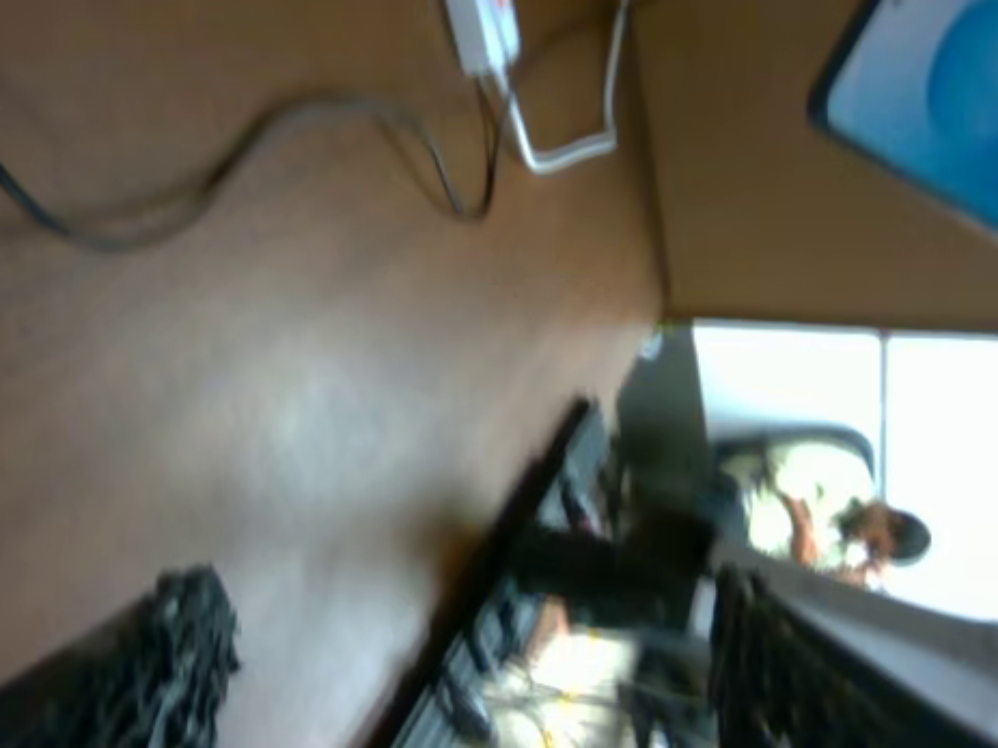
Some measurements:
EE-frame delta to the phone seen at (979,54):
Right 15.3 cm; up 6.3 cm; forward 16.3 cm.
